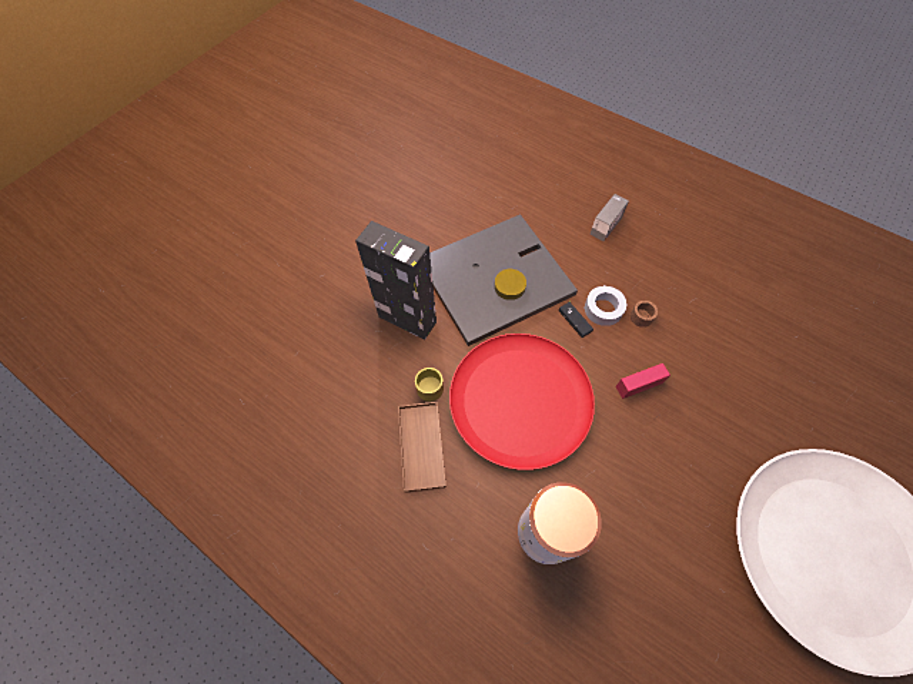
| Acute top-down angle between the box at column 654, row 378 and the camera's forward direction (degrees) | 71 |
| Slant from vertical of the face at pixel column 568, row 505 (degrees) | 90 |
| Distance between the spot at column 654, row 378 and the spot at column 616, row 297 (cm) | 12.7 |
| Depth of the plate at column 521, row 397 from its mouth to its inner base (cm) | 1.4 |
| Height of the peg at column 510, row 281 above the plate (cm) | 1.3 |
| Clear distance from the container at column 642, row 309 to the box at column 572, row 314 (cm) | 5.9 |
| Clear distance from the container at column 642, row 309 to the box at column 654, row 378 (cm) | 6.6 |
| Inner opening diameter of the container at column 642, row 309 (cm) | 2.4 |
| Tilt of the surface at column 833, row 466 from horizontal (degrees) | 31 |
